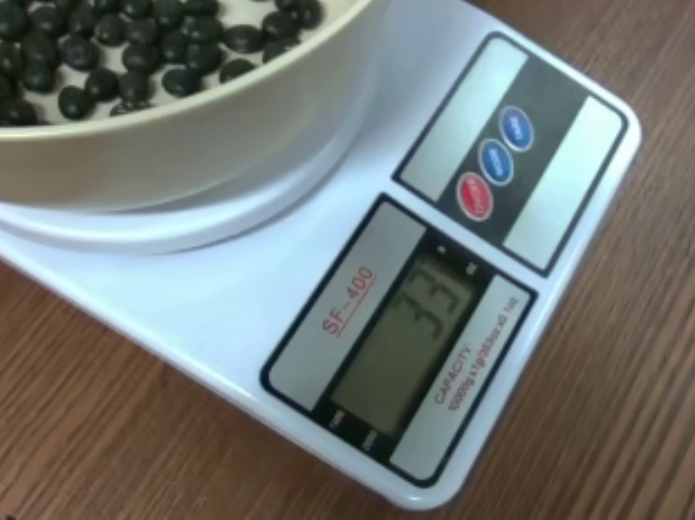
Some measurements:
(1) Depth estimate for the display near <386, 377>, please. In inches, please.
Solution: 8.0
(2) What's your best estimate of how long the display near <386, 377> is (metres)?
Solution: 0.051
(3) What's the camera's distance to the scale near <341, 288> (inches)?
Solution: 8.1
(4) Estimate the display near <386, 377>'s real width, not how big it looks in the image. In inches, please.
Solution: 0.8
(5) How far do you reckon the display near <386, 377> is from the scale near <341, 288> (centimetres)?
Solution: 2.8
